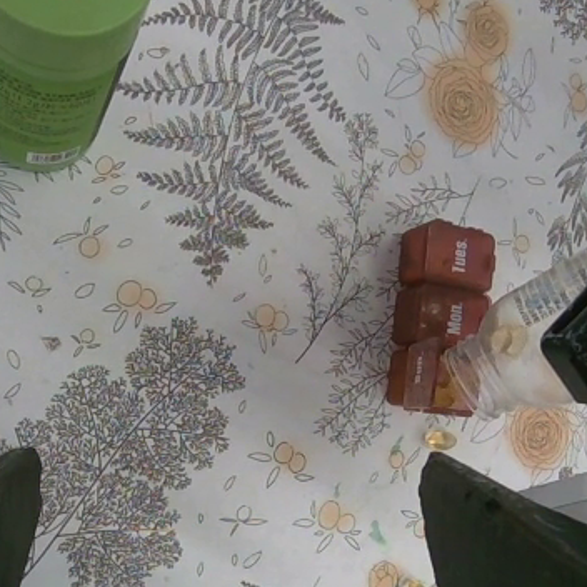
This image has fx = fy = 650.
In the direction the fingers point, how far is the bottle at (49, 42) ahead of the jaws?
About 0.083 m along the axis.
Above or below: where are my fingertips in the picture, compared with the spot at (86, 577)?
In the picture, the fingertips are above the spot at (86, 577).
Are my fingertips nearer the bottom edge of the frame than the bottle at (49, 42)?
Yes.
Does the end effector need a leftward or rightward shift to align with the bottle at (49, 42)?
Hmm, left.
